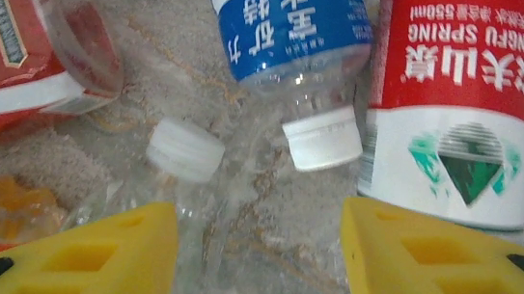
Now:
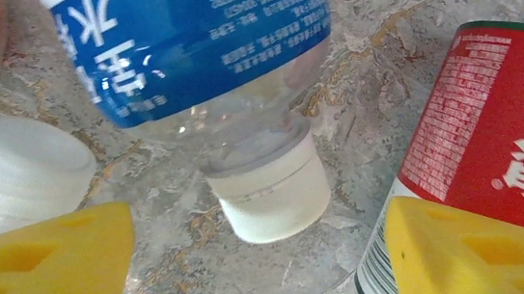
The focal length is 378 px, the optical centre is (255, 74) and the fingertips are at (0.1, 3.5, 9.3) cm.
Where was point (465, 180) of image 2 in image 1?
[388, 84]
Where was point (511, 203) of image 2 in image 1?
[411, 88]
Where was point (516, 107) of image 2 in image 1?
[402, 29]
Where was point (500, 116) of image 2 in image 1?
[396, 37]
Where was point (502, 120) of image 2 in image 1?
[398, 39]
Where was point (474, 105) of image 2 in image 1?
[386, 38]
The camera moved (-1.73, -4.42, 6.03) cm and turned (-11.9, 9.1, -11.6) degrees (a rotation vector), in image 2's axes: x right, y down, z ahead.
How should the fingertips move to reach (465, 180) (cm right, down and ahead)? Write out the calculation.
In image 1: (388, 84)
Lens distortion: small
Corrected for the turn = (388, 84) rotated by (11.9, -9.1, 11.6) degrees = (328, 26)
Shift in y = 26 − 180 = -154 px
Pixels from centre = 26 − 74 = -48 px
Depth = (focal length × move down − pixels from centre × move ahead) / shift = (378 × (-4.42) − (-48) × 6.03) / (-154) = (-1670.76 − (-289.44)) / (-154) = -1381.32 / (-154) = 9.0 cm
Right of the camera = (x − centre x) × depth / focal length = (465 − 255) × 9.0 / 378 = 5.0 cm
Down from the camera = (y − centre y) × depth / focal length = (180 − 74) × 9.0 / 378 = 2.5 cm
Offset = (right, down, depth) − fingertips = (5.0, 2.5, 9.0) − (0.1, 3.5, 9.3) = (4.9, -1.0, -0.3) cm
Between the fingers? maybe
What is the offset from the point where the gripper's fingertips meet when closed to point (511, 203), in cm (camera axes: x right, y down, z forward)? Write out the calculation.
In image 1: (411, 88)
Lens distortion: small
Corrected for the turn = (411, 88) rotated by (11.9, -9.1, 11.6) degrees = (348, 35)
Shift in y = 35 − 203 = -168 px
Pixels from centre = 35 − 74 = -39 px
Depth = (focal length × move down − pixels from centre × move ahead) / shift = (378 × (-4.42) − (-39) × 6.03) / (-168) = (-1670.76 − (-235.17)) / (-168) = -1435.59 / (-168) = 8.5 cm
Right of the camera = (x − centre x) × depth / focal length = (511 − 255) × 8.5 / 378 = 5.8 cm
Down from the camera = (y − centre y) × depth / focal length = (203 − 74) × 8.5 / 378 = 2.9 cm
Offset = (right, down, depth) − fingertips = (5.8, 2.9, 8.5) − (0.1, 3.5, 9.3) = (5.7, -0.6, -0.8) cm
Between the fingers? no
